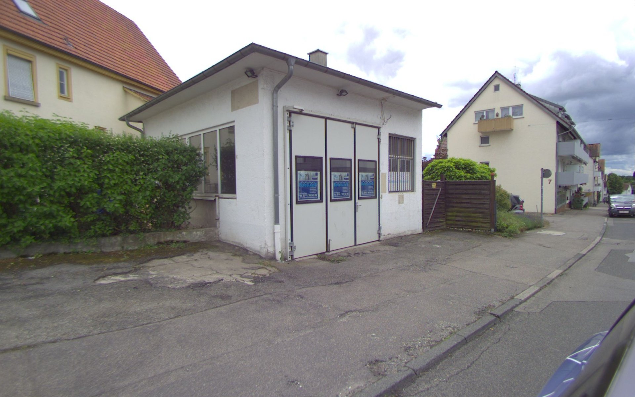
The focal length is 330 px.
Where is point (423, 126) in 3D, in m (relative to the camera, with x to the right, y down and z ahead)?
(3.85, -2.28, 11.46)

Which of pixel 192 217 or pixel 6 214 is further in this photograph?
pixel 192 217

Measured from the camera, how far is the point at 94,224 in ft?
22.7

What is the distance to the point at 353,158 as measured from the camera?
8.78 m

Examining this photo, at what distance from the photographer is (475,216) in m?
12.4

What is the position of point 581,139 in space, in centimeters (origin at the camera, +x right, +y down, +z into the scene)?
(3001, -598, 3667)

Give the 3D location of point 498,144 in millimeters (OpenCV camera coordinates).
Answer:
(19106, -5027, 33883)

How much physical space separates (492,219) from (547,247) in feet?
8.90

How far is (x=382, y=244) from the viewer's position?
9027 mm

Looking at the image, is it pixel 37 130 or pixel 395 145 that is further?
pixel 395 145

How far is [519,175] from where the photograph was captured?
32767 mm

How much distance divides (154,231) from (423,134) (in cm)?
894

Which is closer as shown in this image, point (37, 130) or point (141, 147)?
point (37, 130)

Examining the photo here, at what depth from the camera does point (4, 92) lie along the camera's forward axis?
1188cm

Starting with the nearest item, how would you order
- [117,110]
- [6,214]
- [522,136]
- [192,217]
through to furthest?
[6,214], [192,217], [117,110], [522,136]

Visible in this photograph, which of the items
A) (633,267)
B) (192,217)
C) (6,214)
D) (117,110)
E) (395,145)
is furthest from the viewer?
(117,110)

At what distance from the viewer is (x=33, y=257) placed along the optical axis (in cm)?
628

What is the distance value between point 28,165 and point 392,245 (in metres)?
8.21

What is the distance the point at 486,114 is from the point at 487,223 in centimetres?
2689

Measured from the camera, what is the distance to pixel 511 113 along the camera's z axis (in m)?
32.2

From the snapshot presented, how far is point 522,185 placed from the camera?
32594 mm

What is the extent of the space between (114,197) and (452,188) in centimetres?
1144

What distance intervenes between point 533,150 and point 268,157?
110ft
